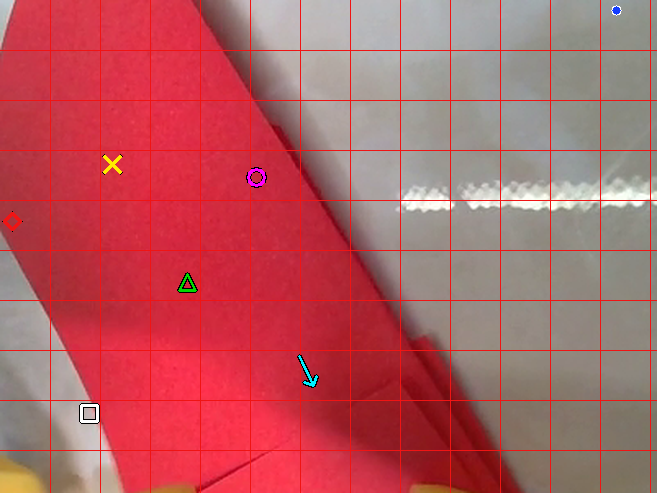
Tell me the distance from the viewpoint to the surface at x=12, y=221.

0.161 metres.

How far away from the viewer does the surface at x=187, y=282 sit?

0.116 metres.

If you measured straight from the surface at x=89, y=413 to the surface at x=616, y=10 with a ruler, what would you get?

0.145 metres.

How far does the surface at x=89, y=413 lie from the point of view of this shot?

0.160 metres.

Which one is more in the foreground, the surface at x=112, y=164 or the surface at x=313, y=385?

The surface at x=313, y=385.

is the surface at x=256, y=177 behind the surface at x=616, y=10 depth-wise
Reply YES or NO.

YES.

